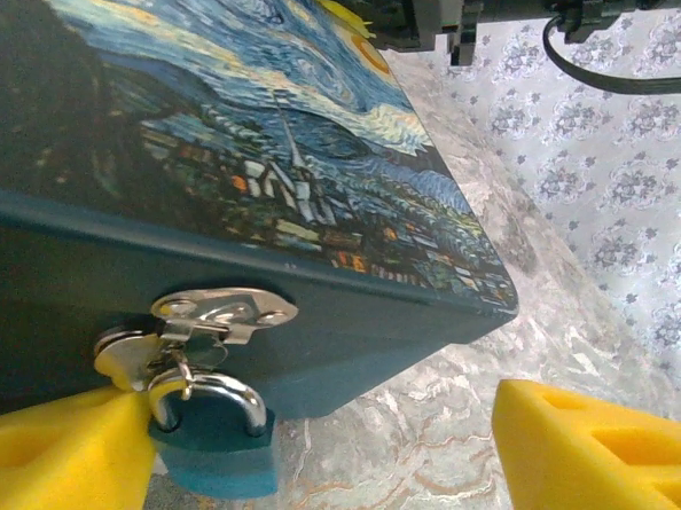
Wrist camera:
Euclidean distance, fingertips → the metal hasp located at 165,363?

35 mm

